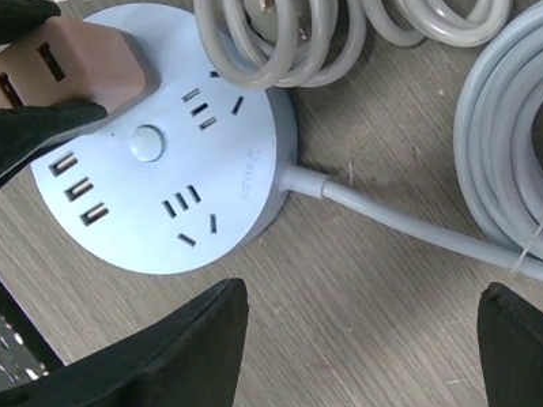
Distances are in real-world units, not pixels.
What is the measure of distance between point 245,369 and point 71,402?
0.211 m

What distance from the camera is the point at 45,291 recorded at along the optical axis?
307 mm

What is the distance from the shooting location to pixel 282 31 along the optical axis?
0.699ft

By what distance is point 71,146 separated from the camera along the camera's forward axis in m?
0.256

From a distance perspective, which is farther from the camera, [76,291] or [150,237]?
[76,291]

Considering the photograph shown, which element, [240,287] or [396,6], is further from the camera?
[396,6]

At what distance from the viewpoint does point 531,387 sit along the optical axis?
3.60 inches

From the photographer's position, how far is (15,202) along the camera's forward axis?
304mm

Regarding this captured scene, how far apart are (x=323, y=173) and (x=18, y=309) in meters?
0.172

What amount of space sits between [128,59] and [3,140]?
0.245ft

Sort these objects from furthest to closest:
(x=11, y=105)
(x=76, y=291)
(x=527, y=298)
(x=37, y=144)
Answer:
1. (x=76, y=291)
2. (x=527, y=298)
3. (x=11, y=105)
4. (x=37, y=144)

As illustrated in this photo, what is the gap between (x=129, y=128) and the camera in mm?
246

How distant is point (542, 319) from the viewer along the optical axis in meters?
0.105

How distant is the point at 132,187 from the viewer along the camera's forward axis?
250 millimetres

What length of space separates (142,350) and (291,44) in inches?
5.54

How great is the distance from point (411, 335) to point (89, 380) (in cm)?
19.1

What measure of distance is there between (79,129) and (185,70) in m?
0.055

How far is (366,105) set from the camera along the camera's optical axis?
0.245m

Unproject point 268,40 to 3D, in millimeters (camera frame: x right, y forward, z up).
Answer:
(0, 226, 61)

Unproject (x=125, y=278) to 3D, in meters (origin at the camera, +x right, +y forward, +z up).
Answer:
(-0.067, 0.292, -0.036)

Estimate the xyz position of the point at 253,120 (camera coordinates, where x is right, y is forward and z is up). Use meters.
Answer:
(-0.006, 0.231, 0.032)

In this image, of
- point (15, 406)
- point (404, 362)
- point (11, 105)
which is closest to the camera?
point (15, 406)

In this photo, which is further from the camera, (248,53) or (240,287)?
(248,53)
